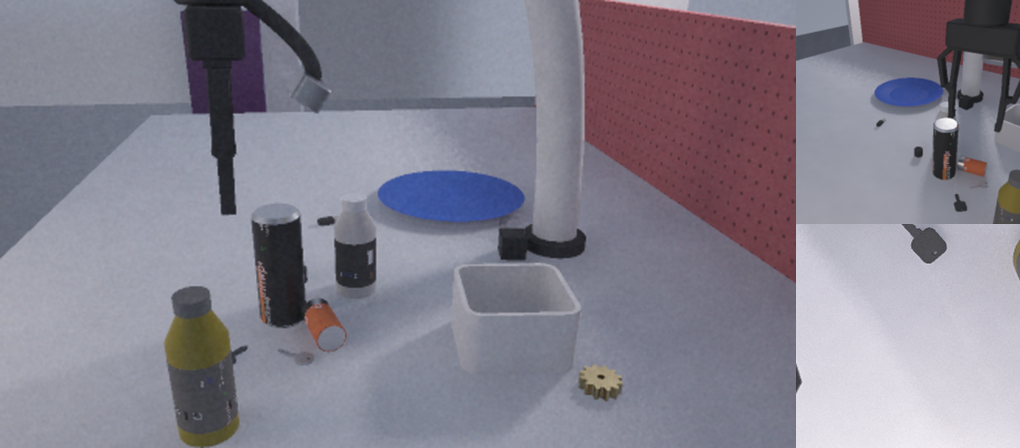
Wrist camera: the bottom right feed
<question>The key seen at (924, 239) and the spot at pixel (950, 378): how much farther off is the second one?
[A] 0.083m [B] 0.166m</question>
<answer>[A]</answer>
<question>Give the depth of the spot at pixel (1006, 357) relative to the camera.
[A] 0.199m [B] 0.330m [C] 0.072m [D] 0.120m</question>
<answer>[B]</answer>
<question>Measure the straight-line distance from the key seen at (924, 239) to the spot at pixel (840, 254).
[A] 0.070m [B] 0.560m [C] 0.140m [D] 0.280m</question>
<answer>[A]</answer>
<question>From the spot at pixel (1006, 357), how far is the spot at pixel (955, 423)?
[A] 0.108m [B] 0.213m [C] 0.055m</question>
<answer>[A]</answer>
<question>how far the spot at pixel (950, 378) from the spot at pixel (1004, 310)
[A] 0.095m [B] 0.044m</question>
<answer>[A]</answer>
